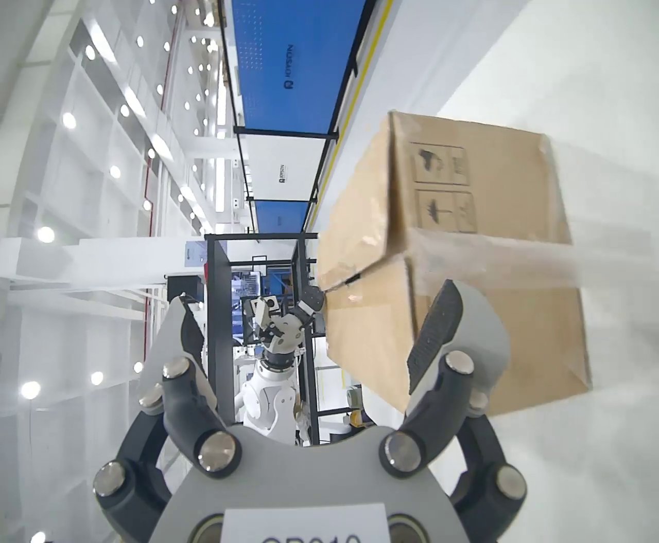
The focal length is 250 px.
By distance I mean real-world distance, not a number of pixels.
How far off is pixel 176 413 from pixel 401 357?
0.138m

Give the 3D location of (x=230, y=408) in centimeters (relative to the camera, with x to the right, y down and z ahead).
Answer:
(-34.9, 54.8, 90.3)

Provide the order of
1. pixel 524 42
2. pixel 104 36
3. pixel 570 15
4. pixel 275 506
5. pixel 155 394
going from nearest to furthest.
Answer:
pixel 275 506 < pixel 155 394 < pixel 570 15 < pixel 524 42 < pixel 104 36

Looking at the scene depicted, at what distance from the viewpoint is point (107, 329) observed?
146.66 inches

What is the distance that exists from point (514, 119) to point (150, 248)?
373.2 centimetres

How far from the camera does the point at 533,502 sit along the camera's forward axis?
0.226 m

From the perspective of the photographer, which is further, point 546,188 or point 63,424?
point 63,424

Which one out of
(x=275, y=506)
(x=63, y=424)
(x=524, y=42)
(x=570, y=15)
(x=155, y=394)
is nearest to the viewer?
(x=275, y=506)

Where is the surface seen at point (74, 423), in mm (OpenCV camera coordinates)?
(-3305, 2166, 2979)

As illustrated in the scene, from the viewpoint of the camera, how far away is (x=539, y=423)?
23.0cm

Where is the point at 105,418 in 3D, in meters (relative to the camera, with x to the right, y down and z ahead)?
(-3.252, 2.342, 3.434)

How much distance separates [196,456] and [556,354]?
0.253m

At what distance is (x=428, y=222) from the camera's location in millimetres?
186

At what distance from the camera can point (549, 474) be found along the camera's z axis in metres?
0.214

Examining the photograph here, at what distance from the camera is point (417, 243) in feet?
0.590

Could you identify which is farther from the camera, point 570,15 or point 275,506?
point 570,15

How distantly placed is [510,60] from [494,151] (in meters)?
0.141

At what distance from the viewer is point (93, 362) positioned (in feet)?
11.207

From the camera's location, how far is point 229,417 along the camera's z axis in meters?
0.877

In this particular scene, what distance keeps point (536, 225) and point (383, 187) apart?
13.6 cm

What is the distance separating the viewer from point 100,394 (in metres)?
3.423

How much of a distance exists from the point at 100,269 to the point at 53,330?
103.4 centimetres

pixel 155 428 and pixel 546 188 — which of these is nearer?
pixel 155 428
